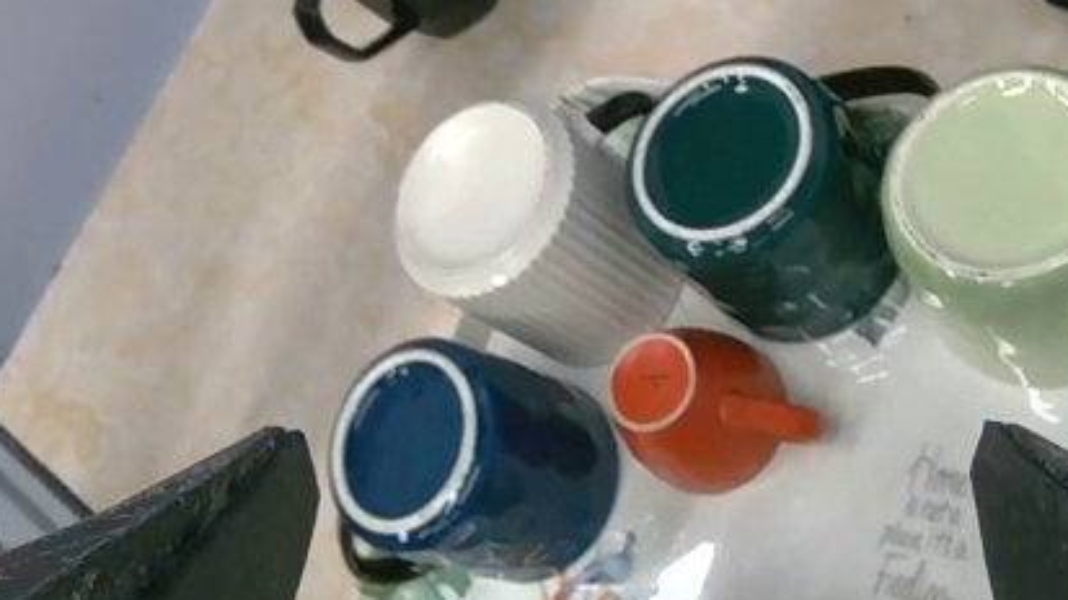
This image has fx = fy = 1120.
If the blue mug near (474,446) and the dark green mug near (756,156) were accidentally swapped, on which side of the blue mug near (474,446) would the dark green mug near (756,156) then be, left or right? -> left
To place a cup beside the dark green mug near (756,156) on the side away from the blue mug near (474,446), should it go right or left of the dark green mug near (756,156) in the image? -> right
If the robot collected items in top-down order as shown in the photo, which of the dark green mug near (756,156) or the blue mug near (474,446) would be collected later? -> the blue mug
